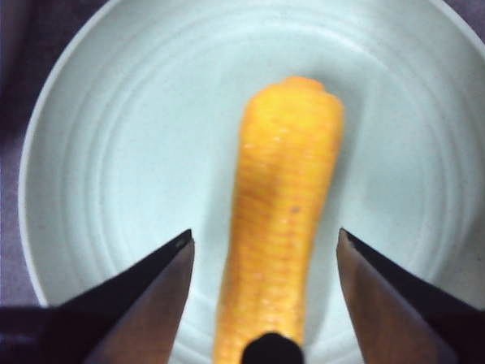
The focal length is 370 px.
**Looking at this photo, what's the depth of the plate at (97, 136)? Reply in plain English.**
The camera is separated from the plate at (97, 136) by 16.6 cm.

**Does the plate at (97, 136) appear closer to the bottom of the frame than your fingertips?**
No.

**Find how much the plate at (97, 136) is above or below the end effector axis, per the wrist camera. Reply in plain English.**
In the wrist camera image, the vertical offset of the plate at (97, 136) from the gripper's pointing line is 2.5 cm up.

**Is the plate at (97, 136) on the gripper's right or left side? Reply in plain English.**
The side of the gripper that the plate at (97, 136) is on is the left.

